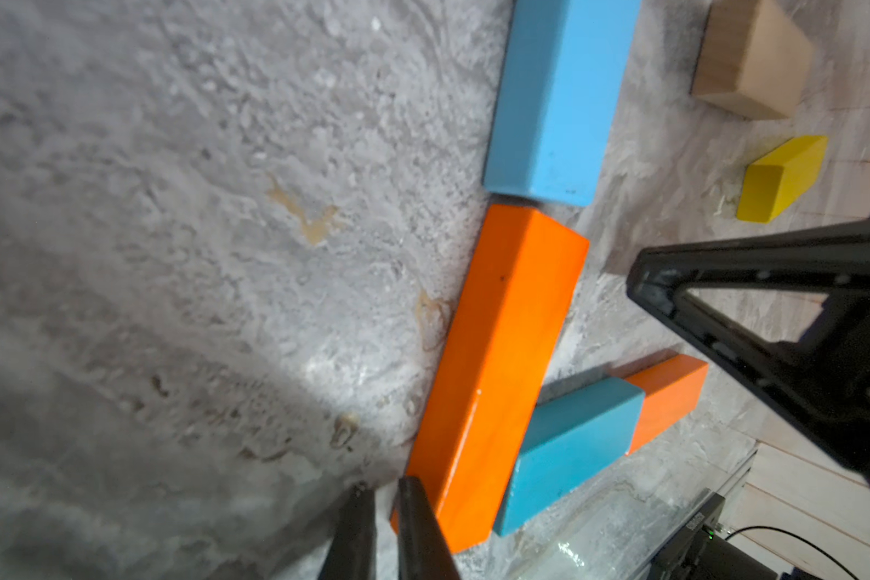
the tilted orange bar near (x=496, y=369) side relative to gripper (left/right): right
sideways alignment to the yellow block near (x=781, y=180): 8 inches to the right
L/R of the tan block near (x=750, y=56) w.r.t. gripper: right
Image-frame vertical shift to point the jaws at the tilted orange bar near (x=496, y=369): up
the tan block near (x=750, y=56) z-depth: 5 inches
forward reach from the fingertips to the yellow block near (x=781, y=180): 5 inches
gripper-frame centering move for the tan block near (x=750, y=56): 5 inches to the right, 4 inches up
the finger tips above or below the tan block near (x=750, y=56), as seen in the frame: below
